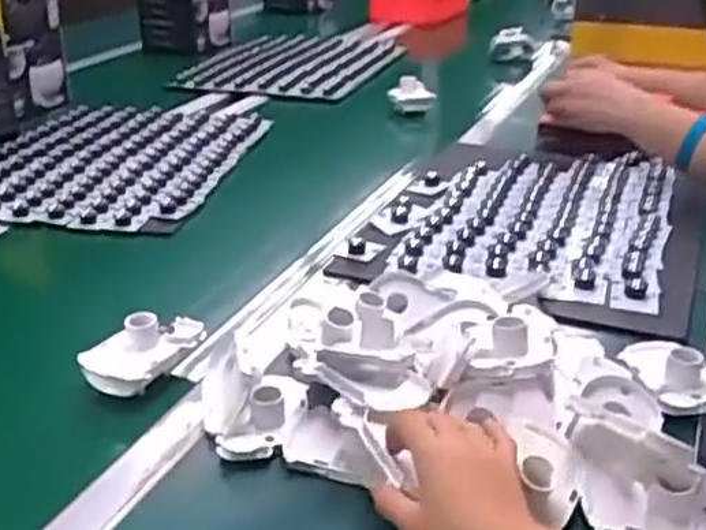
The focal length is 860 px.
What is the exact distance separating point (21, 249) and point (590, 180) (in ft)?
2.276

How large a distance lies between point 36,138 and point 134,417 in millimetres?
459

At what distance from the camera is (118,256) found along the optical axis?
1006 millimetres

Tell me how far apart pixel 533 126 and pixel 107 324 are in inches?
25.27

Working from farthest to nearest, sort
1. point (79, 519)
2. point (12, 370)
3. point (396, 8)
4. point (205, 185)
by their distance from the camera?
1. point (396, 8)
2. point (205, 185)
3. point (12, 370)
4. point (79, 519)

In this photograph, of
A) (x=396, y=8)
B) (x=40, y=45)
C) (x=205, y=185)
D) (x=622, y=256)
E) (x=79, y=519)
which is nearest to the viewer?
(x=79, y=519)

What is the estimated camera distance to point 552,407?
64.9 centimetres

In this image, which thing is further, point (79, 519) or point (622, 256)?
point (622, 256)

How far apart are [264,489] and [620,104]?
27.97 inches

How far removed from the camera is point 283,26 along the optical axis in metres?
2.103

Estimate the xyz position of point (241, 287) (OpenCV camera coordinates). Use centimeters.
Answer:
(-13.5, 2.7, 103.7)

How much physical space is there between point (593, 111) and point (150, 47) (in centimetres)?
106.3

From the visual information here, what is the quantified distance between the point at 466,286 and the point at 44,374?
1.754ft

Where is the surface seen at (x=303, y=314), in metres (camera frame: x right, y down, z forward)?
(-0.042, 0.042, 0.730)

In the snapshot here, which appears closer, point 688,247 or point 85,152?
point 688,247

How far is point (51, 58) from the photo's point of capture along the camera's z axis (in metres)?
1.376

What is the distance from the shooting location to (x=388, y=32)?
1.705 meters

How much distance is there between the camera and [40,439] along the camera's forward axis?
1022 mm

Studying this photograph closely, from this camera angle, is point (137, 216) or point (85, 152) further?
point (85, 152)

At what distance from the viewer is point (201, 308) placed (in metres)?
1.043

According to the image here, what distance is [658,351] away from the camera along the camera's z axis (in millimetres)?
745

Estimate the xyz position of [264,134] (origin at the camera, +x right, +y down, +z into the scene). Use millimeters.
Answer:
(-133, -196, 1290)

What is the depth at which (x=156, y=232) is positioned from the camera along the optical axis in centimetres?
98.8
